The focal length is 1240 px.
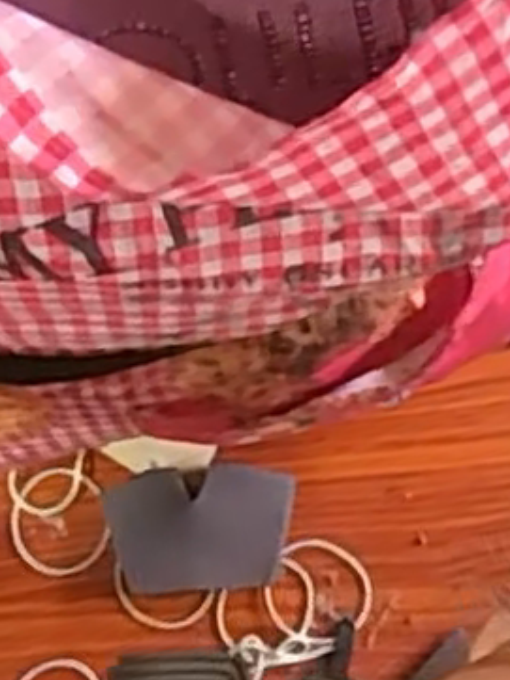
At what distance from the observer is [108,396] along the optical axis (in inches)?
16.95

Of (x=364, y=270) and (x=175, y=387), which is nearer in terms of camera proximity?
(x=364, y=270)

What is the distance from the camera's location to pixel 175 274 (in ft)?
0.911

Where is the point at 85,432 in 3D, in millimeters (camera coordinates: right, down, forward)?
(-62, 33, 463)

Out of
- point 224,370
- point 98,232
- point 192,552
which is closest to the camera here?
point 98,232

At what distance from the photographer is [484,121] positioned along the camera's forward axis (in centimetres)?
23.3

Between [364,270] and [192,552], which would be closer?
[364,270]

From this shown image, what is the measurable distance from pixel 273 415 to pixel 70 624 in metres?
0.218

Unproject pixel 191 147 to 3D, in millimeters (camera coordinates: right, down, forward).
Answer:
(-12, -37, 240)

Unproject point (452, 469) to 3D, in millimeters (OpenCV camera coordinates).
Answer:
(95, 62, 613)

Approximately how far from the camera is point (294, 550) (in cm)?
61.4

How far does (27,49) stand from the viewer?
0.729ft

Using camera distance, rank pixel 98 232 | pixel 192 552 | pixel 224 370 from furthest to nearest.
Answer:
pixel 192 552, pixel 224 370, pixel 98 232

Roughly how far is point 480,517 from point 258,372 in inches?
8.73

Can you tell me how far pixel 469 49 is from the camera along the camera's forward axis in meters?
0.213

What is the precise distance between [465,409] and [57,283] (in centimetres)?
37.3

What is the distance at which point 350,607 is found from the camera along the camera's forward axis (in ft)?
1.991

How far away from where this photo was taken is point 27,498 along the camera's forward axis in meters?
0.618

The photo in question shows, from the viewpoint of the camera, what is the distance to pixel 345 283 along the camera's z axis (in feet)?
0.955

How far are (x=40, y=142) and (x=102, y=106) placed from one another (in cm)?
1.5

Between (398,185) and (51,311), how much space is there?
11.0cm

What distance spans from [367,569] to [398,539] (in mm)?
20

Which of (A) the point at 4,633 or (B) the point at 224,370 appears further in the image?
(A) the point at 4,633
